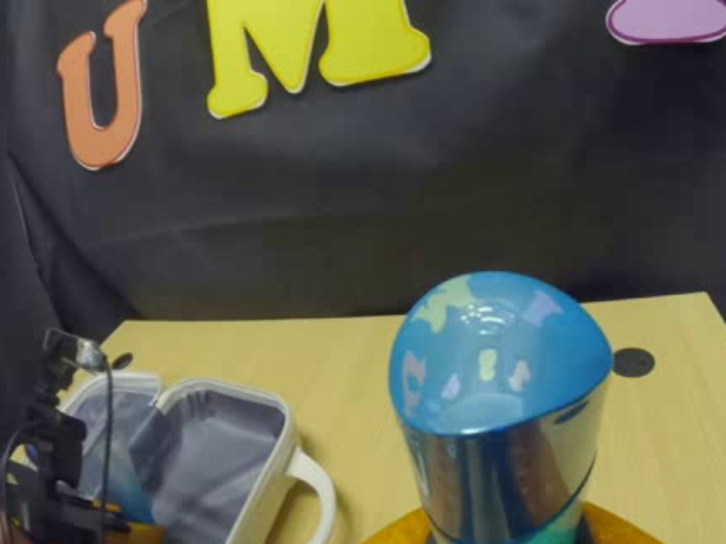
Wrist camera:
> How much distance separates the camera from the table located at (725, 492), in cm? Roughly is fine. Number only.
35
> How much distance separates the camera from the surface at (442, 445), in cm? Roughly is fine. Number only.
8
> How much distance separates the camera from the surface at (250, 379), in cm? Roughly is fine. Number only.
72
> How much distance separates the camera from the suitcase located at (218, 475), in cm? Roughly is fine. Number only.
55
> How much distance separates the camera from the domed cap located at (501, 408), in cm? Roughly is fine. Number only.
7
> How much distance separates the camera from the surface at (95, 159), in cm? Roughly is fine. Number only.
97
